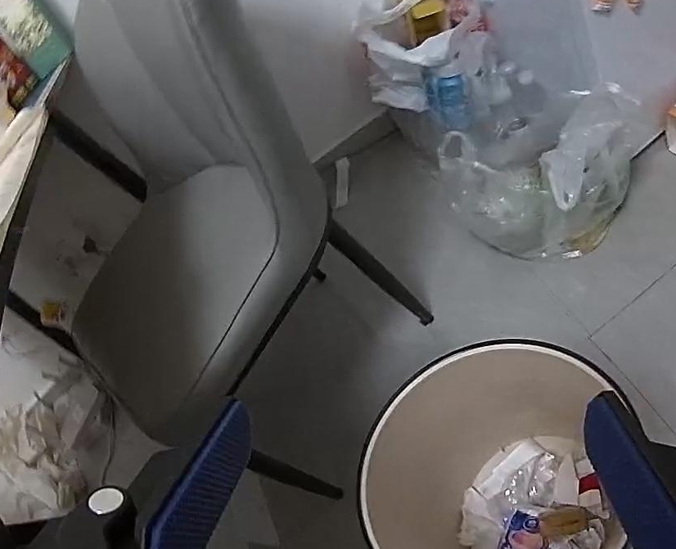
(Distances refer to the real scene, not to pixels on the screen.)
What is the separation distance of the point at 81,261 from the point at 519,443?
1.170m

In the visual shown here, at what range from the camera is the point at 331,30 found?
3.570 feet

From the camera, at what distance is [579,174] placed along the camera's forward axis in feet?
2.326

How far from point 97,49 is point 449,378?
0.750 m

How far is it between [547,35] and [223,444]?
0.922m

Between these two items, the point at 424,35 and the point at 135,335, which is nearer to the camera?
the point at 135,335

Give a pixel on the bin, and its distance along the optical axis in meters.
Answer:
[408,455], 0.462 meters

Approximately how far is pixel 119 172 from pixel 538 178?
0.862 metres

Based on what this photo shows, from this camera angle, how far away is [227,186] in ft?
2.500

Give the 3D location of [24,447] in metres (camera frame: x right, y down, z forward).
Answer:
(-0.979, 0.521, 1.254)

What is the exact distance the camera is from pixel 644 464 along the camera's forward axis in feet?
0.255

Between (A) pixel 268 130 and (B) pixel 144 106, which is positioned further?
(B) pixel 144 106

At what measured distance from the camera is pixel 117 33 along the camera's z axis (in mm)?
700

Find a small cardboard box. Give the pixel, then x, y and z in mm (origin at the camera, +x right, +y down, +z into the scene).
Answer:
(568, 520), at (250, 283, 477)

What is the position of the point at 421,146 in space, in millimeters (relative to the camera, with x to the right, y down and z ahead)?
(199, -311, 1184)

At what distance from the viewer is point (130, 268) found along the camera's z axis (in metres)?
0.788

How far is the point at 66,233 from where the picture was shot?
119.0 centimetres

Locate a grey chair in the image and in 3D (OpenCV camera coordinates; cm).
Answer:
(204,193), at (-21.9, -12.8, 78.9)

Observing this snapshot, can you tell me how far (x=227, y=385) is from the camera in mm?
591

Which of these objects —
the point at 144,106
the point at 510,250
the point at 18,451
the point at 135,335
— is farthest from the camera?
the point at 18,451
